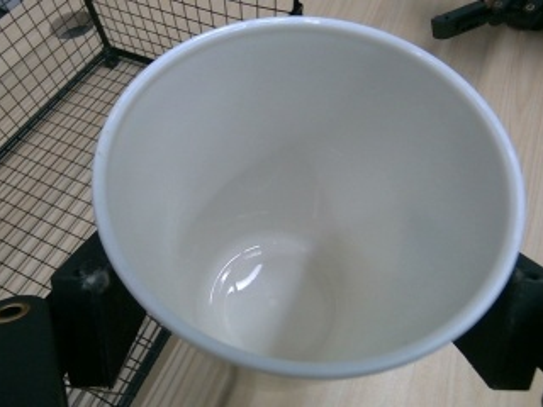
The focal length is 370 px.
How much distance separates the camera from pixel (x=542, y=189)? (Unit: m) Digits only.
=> 0.290
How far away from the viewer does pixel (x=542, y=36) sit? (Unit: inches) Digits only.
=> 15.0
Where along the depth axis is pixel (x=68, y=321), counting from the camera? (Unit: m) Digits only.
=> 0.065
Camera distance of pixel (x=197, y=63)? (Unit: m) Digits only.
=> 0.064
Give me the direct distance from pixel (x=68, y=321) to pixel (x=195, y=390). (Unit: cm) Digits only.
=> 17.4
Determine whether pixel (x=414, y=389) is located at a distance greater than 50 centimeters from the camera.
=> No
